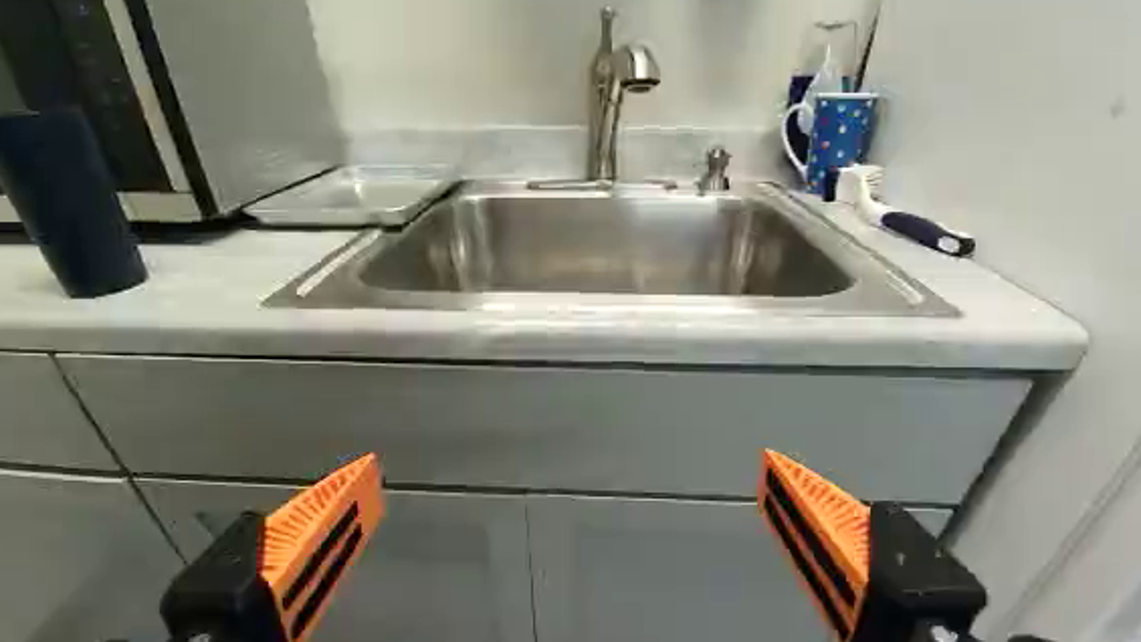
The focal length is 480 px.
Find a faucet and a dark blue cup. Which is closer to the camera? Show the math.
Faucet: at (604, 95), depth ~ 69.9 cm
Dark blue cup: at (67, 202), depth ~ 41.1 cm
Compare the depths: 41.1 < 69.9
Closer: dark blue cup
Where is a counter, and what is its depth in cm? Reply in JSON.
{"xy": [204, 313], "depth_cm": 42.3}
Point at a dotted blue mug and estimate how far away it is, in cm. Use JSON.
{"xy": [845, 132], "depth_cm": 68.8}
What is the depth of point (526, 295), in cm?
43.6
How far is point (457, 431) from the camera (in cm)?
43.8
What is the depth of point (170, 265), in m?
0.517
